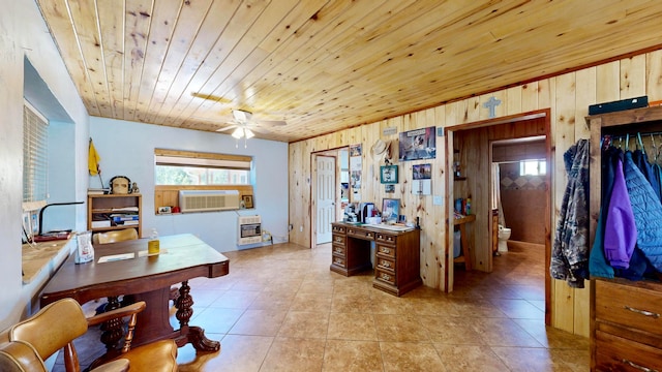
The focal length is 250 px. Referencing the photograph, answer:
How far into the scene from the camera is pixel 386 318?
254cm

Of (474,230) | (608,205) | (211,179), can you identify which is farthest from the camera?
(211,179)

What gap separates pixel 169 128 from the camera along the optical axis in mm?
4449

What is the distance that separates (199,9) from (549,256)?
11.2 feet

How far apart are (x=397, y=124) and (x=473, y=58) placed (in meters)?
1.67

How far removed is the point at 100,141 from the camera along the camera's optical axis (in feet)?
12.8

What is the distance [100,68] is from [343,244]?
3343 mm

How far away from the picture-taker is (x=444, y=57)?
6.63ft

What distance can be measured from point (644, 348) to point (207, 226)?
5338 mm

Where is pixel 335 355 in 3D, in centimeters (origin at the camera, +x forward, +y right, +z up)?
(199, 4, -134)

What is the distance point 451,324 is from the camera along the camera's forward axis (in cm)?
242

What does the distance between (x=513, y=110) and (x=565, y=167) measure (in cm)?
73

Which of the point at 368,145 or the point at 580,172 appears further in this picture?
the point at 368,145

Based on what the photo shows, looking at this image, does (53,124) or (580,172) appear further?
(53,124)

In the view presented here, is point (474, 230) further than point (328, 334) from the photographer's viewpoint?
Yes

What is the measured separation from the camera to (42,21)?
5.15 ft

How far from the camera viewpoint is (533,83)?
2.45m

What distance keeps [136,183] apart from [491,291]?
17.9 feet

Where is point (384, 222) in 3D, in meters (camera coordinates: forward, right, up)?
(3.71, 0.78, -0.54)

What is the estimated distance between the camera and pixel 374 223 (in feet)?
12.0

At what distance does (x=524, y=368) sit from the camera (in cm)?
185

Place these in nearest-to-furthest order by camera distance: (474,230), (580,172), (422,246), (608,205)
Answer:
(608,205) < (580,172) < (422,246) < (474,230)

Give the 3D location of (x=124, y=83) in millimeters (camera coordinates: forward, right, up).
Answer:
(2568, -2096, 1045)
